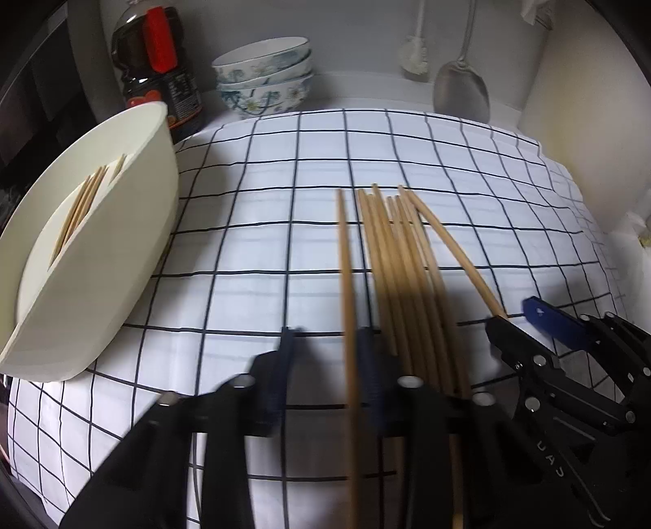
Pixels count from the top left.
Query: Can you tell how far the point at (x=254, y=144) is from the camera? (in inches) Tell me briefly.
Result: I'd estimate 8.6 inches.
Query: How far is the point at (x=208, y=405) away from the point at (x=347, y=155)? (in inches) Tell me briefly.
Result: Approximately 8.7 inches.
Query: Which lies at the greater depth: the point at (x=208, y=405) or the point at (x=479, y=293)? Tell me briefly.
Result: The point at (x=479, y=293) is the more distant one.
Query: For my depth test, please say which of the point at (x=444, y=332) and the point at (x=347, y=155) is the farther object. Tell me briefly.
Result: The point at (x=347, y=155) is more distant.
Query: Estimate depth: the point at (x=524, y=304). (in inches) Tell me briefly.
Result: That's 5.5 inches.
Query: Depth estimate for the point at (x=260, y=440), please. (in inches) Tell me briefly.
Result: The point at (x=260, y=440) sits about 4.0 inches away.
